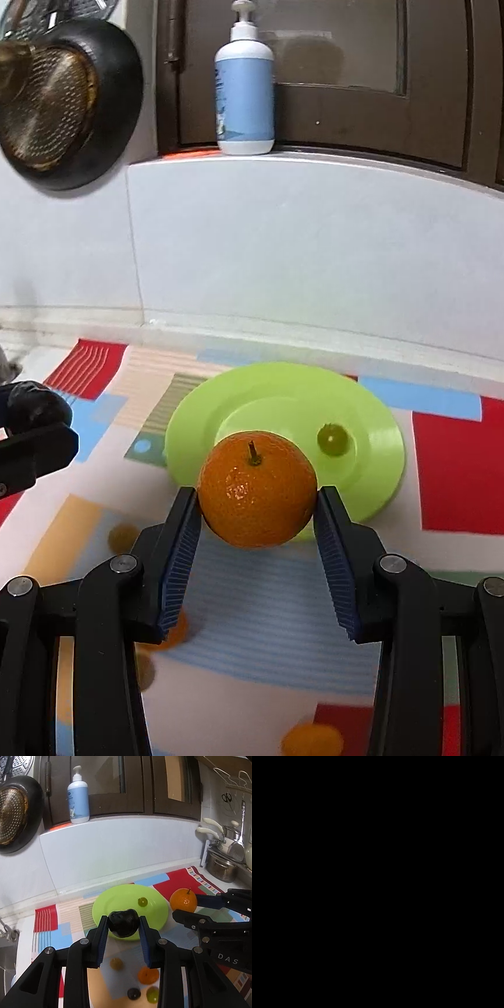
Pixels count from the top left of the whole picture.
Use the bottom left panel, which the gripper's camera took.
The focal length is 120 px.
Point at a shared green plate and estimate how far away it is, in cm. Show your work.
Pixel: (156, 912)
Endpoints: (93, 903), (168, 908)
Span in pixels = √((168 − 93)² + (908 − 903)²) = 75 px
True span ≈ 22.1 cm
Depth = focal length × true span / span in pixels = 120 × 22.1 / 75 = 35.4 cm
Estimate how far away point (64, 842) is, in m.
0.290
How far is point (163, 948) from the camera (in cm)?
7.1
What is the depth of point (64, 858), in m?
0.316
